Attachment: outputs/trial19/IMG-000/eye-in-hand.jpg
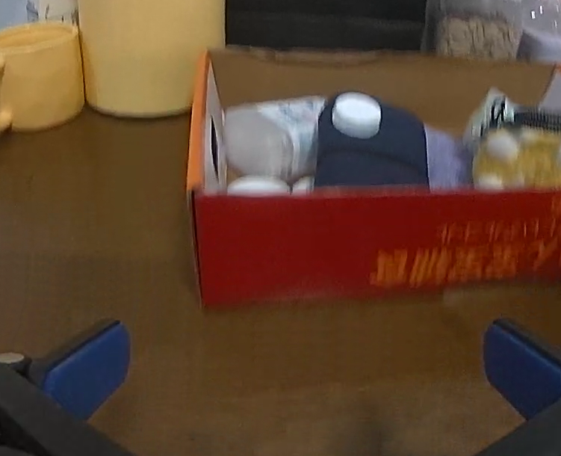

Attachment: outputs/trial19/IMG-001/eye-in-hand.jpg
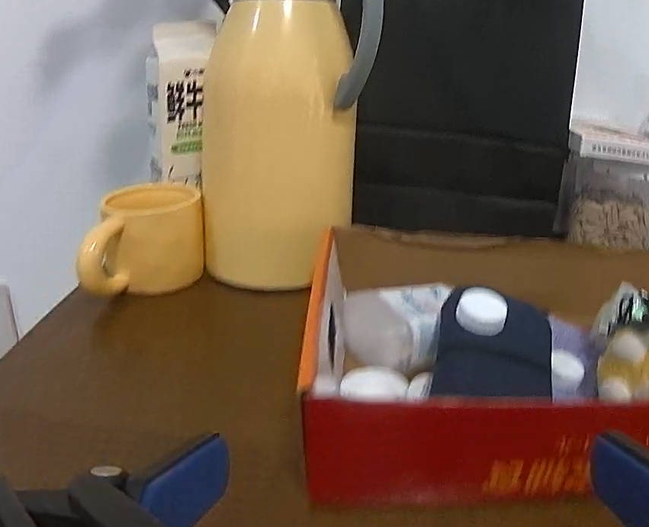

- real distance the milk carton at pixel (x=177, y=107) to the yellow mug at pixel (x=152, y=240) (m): 0.149
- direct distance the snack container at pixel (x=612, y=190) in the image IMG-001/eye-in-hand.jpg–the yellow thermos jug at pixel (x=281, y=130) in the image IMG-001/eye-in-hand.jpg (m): 0.358
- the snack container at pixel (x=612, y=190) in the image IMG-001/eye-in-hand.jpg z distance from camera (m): 0.555
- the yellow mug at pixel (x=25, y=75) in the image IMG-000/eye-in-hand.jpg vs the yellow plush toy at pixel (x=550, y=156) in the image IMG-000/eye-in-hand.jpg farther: yellow mug
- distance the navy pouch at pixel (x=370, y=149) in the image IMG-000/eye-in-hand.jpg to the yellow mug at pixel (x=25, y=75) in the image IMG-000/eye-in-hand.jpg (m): 0.304
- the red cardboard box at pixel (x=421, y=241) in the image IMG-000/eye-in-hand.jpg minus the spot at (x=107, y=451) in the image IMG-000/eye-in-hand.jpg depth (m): 0.200
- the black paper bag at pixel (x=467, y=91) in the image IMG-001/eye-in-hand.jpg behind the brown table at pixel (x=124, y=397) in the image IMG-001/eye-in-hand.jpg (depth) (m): 0.212
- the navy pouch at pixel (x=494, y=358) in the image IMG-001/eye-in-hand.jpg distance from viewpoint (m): 0.304
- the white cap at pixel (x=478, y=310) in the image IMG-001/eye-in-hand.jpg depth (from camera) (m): 0.322
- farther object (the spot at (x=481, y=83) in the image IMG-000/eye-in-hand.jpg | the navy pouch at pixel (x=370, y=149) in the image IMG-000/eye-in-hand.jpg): spot at (x=481, y=83) in the image IMG-000/eye-in-hand.jpg
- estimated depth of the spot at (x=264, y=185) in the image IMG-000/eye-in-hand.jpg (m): 0.346
